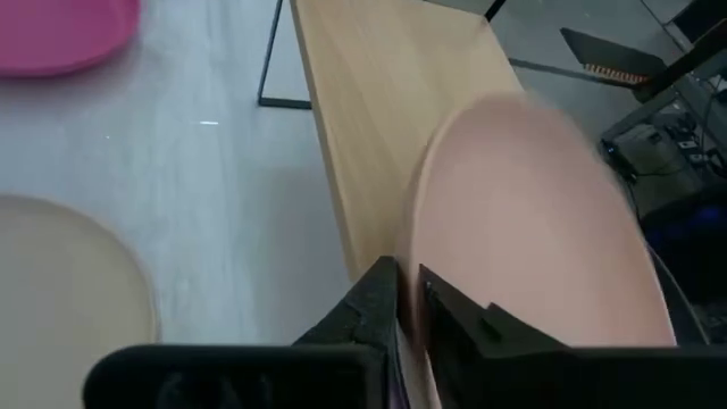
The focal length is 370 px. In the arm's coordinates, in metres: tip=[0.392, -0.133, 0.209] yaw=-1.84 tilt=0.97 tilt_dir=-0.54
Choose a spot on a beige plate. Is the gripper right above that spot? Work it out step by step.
Beige plate: pixel (76, 310)
Going straight down, the gripper lands at: (279, 367)
Error right in the image: about -0.138 m
Error up in the image: about 0.026 m
Image right, in the arm's axes = (cos(yaw), sin(yaw)) = (cos(-1.84), sin(-1.84)) = (-0.266, -0.964)
Image up, in the arm's axes = (-sin(yaw), cos(yaw)) = (0.964, -0.266)
Move = error right * image right + error up * image up = -0.138 * (-0.266, -0.964) + 0.026 * (0.964, -0.266) = (0.062, 0.126) m
New position = tip + move = (0.392, -0.133) + (0.062, 0.126) = (0.454, -0.007) m
Length of the move = sqrt(0.062^2 + 0.126^2) = 0.140 m
Lined up (within 0.02 m)? 0.140 >= 0.02, so no
